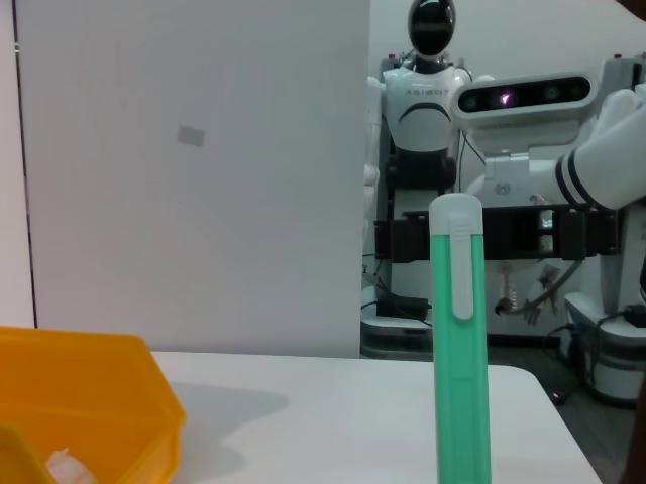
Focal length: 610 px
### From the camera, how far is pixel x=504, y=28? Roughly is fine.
2.46 m

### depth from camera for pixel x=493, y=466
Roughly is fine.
0.50 m

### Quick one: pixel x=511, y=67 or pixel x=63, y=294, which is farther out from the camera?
pixel x=511, y=67

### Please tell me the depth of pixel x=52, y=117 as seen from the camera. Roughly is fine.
0.72 m

